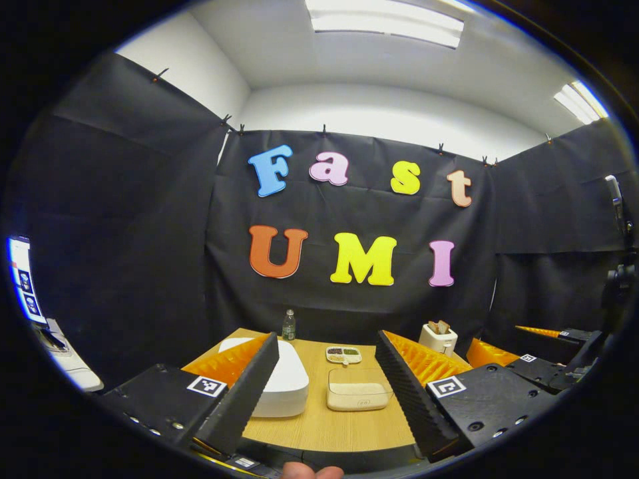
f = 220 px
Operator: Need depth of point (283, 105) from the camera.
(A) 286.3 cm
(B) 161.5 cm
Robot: (B)
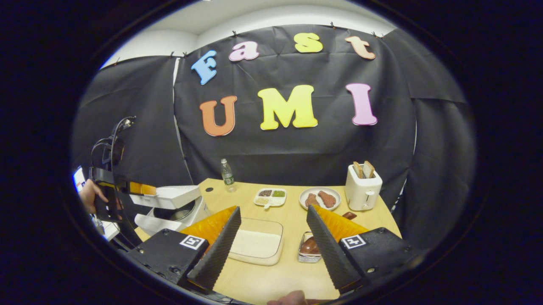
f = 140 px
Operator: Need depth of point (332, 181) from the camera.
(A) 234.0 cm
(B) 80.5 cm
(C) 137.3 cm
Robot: (B)
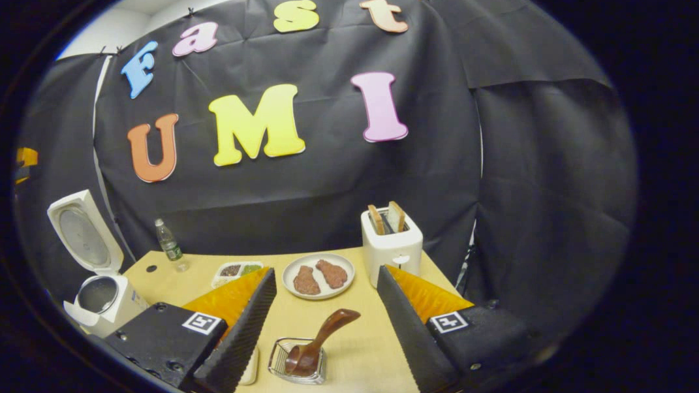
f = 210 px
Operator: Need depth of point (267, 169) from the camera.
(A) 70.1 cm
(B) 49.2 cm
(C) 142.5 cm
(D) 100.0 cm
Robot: (A)
